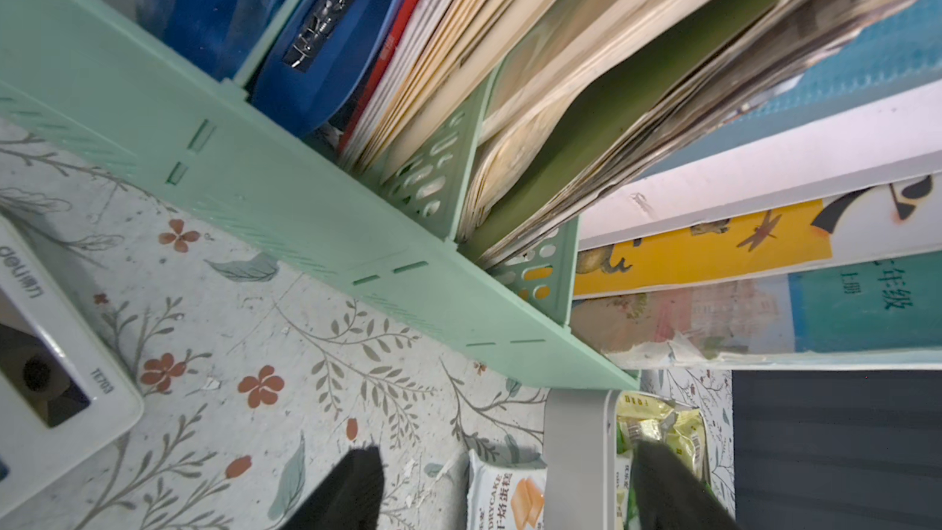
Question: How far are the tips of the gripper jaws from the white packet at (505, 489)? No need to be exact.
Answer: Roughly 18 centimeters.

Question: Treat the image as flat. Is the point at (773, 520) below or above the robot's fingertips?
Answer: Below.

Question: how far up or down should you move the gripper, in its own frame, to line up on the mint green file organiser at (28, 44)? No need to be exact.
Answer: Up by 8 centimeters.

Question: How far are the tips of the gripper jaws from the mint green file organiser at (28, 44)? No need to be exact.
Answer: Roughly 15 centimeters.

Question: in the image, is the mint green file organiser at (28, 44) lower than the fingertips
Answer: No.

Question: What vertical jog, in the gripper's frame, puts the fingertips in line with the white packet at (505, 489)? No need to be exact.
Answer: Down by 15 centimeters.

